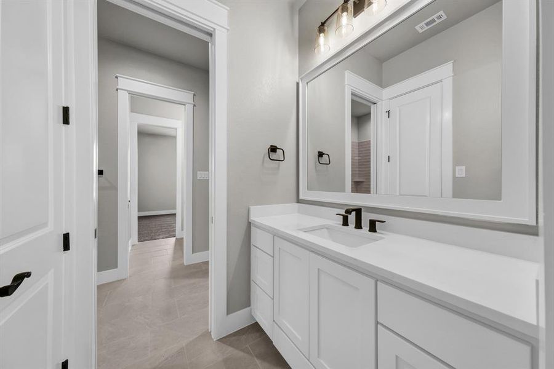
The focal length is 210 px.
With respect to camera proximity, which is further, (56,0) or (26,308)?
(56,0)

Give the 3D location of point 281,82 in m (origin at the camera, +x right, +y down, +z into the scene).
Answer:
(0.04, -0.89, 1.84)

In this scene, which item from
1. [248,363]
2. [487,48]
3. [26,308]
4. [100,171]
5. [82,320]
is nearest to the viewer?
[26,308]

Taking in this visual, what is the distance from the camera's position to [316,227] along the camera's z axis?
1.42m

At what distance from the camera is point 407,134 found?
115cm

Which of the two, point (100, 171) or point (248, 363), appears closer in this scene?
point (248, 363)

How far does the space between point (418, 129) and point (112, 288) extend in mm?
3055

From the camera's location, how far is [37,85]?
2.55 feet

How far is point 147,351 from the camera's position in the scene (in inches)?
54.9

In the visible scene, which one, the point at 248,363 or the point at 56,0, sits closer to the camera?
the point at 56,0

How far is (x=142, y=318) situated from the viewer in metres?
1.73

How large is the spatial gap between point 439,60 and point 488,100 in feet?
1.01

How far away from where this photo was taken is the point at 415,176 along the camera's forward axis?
1135 millimetres

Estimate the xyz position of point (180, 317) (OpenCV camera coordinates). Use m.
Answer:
(-0.81, 1.11, 1.75)

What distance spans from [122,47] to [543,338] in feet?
12.0

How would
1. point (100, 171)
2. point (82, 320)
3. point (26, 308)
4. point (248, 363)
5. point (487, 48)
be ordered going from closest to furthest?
point (26, 308) < point (487, 48) < point (82, 320) < point (248, 363) < point (100, 171)

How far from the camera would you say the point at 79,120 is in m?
1.04

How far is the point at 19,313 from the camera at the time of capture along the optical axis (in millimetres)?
686

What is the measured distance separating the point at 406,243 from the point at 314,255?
45 centimetres

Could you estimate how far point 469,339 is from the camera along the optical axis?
537 mm

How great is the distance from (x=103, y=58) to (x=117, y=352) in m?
2.88

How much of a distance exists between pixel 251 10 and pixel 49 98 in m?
1.51

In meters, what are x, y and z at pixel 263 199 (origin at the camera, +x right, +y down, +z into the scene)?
(-0.12, 0.13, 1.74)
